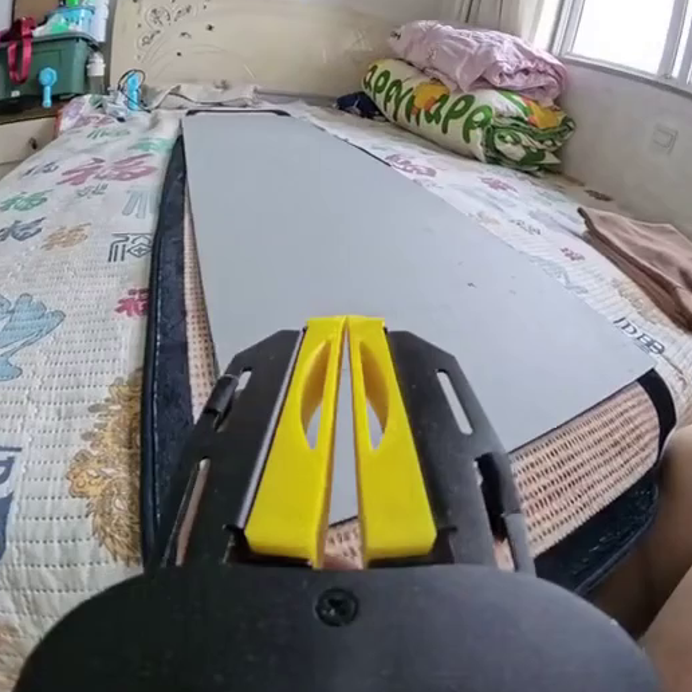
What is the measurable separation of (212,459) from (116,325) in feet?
1.079

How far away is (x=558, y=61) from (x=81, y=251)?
6.712ft

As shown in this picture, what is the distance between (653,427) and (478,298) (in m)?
0.254

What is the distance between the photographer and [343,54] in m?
2.029

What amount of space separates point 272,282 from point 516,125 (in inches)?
59.90

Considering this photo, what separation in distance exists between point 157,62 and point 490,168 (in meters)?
1.972

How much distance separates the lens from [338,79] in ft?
6.945

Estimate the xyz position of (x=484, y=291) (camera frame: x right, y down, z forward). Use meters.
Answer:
(0.173, -0.066, 0.446)

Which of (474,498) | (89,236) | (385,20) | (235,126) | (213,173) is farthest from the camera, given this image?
(385,20)

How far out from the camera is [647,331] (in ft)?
1.573

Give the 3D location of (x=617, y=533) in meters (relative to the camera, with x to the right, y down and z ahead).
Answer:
(0.233, 0.168, 0.254)

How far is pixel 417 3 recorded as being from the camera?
1.931 metres

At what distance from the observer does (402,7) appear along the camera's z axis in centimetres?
193.3

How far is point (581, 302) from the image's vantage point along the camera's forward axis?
0.472m

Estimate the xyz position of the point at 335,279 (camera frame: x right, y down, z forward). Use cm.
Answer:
(-1.1, -7.4, 41.6)

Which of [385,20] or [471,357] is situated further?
[385,20]

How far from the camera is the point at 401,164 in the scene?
1002 mm

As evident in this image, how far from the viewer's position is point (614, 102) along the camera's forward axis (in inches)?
47.73

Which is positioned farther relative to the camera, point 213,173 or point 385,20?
point 385,20

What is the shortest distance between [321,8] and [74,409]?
269.9cm

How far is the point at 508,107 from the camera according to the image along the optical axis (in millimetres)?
1289

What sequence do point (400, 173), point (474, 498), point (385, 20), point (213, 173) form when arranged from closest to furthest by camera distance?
1. point (474, 498)
2. point (213, 173)
3. point (400, 173)
4. point (385, 20)
